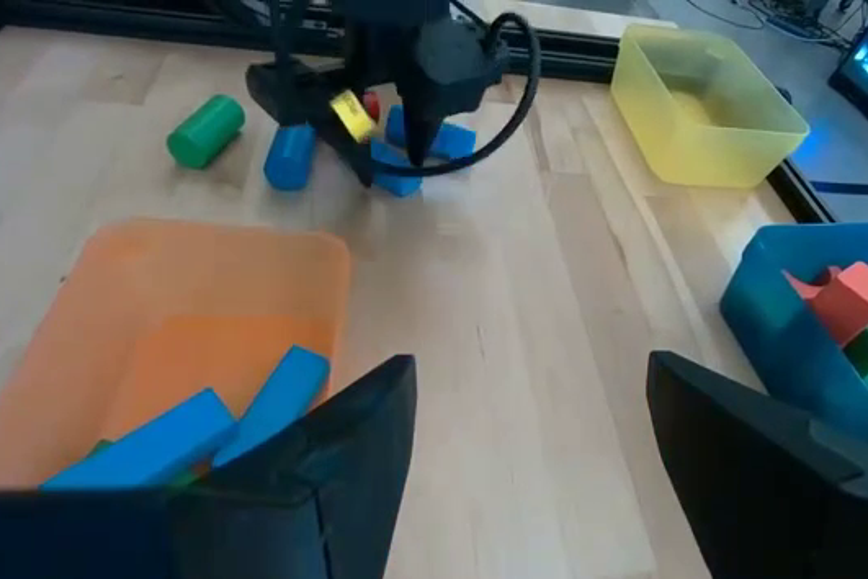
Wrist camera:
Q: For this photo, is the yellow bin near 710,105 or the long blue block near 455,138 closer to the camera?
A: long blue block
